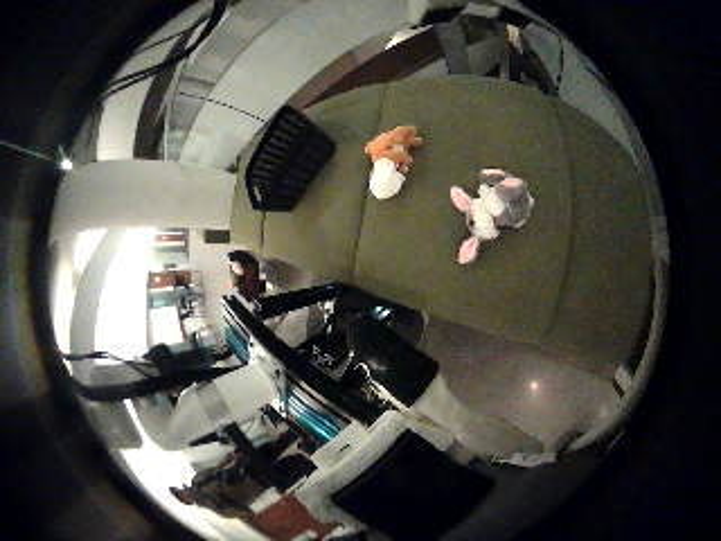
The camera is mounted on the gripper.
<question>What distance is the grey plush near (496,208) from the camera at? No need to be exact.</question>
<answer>approximately 0.24 m</answer>
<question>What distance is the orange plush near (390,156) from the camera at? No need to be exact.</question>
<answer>approximately 0.34 m</answer>
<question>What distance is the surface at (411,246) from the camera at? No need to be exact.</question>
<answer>approximately 0.41 m</answer>
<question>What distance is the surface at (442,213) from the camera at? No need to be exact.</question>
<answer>approximately 0.36 m</answer>
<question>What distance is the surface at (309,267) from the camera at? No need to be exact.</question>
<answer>approximately 0.61 m</answer>
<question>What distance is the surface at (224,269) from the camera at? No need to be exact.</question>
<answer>approximately 2.53 m</answer>
